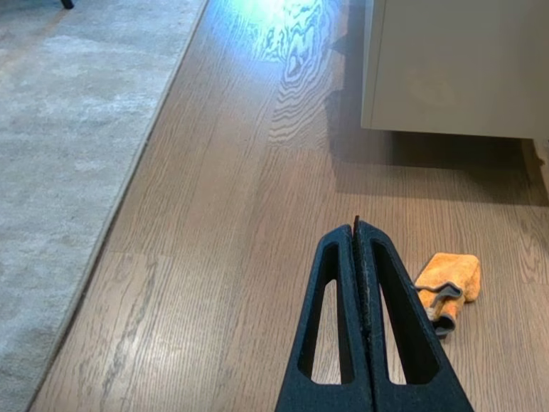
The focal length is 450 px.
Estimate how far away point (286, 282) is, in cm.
80.7
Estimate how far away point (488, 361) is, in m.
0.723
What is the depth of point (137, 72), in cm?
114.7
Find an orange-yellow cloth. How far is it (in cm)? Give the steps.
Pixel: (446, 283)
Opposite edges: (422, 270), (465, 302)
Size in pixels = sqrt((465 - 422)^2 + (302 - 270)^2) = 54 px
Actual size: about 9.7 cm
Depth = focal length * actual size / size in pixels = 450 * 9.7 / 54 = 80.8 cm
